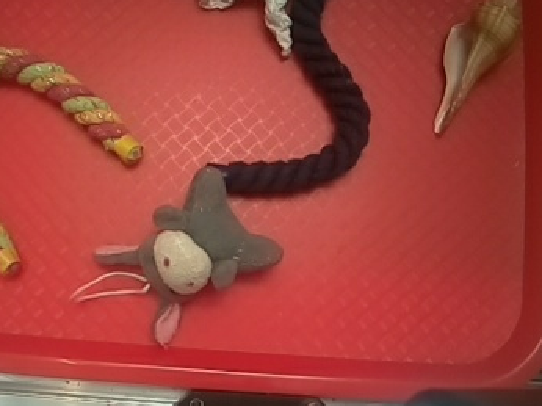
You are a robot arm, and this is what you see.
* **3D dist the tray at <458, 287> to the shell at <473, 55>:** 12.7 centimetres
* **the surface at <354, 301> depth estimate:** 29.0 centimetres
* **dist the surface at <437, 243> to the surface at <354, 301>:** 5.7 centimetres
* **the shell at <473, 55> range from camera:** 30.1 centimetres
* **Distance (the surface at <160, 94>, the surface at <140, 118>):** 1.8 centimetres
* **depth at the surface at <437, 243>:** 30.2 centimetres
